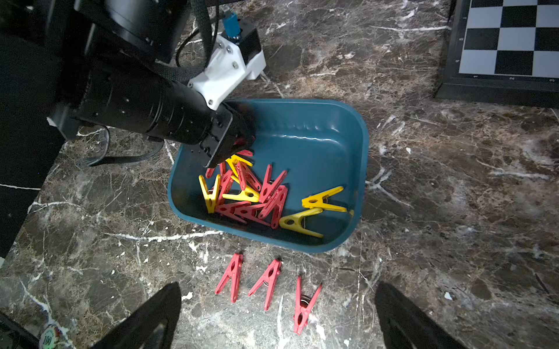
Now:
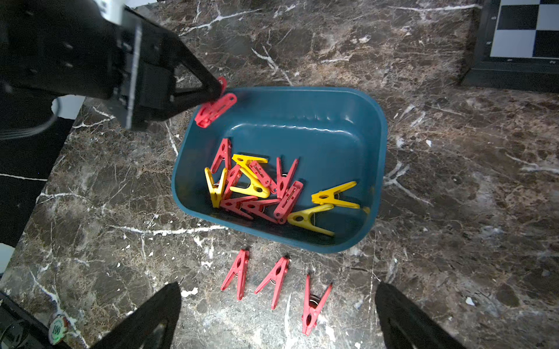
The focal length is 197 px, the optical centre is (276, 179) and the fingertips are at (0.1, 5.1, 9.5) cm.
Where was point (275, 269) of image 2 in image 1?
[267, 271]
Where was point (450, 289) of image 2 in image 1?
[430, 285]
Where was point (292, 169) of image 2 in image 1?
[282, 175]
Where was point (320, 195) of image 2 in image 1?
[309, 200]
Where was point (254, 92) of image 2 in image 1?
[247, 103]
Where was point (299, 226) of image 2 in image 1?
[290, 229]
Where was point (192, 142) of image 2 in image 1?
[187, 150]
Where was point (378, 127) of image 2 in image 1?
[360, 135]
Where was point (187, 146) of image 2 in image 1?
[183, 154]
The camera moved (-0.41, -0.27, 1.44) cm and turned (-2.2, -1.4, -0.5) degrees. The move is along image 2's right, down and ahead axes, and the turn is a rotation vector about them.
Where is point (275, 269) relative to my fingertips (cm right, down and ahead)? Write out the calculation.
In image 1: (267, 271)
Lens distortion: small
Without the rotation = (267, 271) rotated by (2.2, 1.4, 0.5) degrees = (271, 262)
Parallax in y = 262 - 269 = -7 px, too small to triangulate
Depth by eye ≈ 24.0 cm
Right of the camera ≈ -0.1 cm
Down from the camera ≈ 10.3 cm
From the fingertips = (right, down, depth) - fingertips = (-0.1, 10.3, 24.0) - (0.1, 5.1, 9.5) = (-0.2, 5.2, 14.5) cm
Between the fingers? no
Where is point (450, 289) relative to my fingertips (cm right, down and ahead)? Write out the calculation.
In image 1: (430, 285)
Lens distortion: small
Without the rotation = (430, 285) rotated by (2.2, 1.4, 0.5) degrees = (434, 279)
Parallax in x = 434 - 450 = -16 px
Pixels from centre = 434 - 276 = 158 px
Depth = (focal length · move right - pixels from centre · move ahead) / parallax = (197 · (-0.41) - 158 · 1.44) / (-16) = (-80.77 - 227.52) / (-16) = -308.29 / (-16) = 19.3 cm
Right of the camera ≈ 17.2 cm
Down from the camera ≈ 10.1 cm
From the fingertips = (right, down, depth) - fingertips = (17.2, 10.1, 19.3) - (0.1, 5.1, 9.5) = (17.1, 5.0, 9.8) cm
Between the fingers? no
